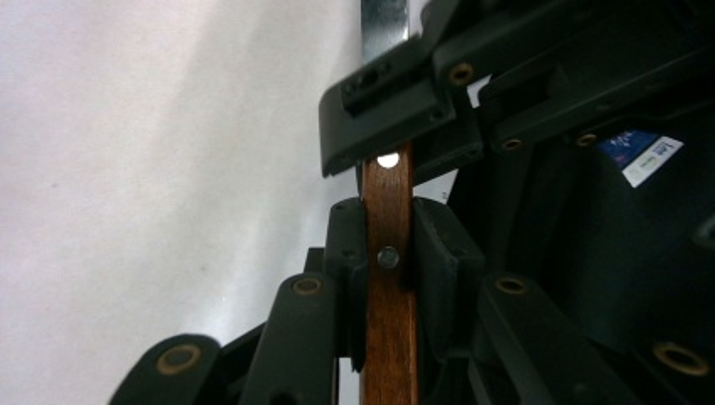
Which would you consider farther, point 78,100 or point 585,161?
point 585,161

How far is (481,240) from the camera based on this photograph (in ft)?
0.745

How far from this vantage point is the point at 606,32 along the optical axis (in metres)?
0.088

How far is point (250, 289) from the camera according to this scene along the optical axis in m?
0.145

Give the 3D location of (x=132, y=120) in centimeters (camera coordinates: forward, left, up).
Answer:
(12.9, 8.0, 2.9)

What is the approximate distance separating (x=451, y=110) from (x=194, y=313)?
11.8 centimetres

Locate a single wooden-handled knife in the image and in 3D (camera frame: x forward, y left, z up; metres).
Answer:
[388,287], at (0.086, -0.007, -0.020)

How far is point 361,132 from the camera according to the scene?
0.094 metres

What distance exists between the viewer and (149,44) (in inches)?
5.09

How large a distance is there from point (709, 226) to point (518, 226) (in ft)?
0.359

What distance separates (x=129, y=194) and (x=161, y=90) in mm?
39

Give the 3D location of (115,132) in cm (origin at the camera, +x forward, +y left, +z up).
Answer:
(12.8, 8.5, 2.5)

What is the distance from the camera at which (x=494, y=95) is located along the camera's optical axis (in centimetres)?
10.4

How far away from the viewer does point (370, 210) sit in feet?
0.300

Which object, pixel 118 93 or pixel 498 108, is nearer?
pixel 498 108

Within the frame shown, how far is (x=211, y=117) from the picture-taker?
137mm

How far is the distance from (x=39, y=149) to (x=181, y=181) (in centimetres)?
4.5

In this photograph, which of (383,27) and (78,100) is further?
(78,100)
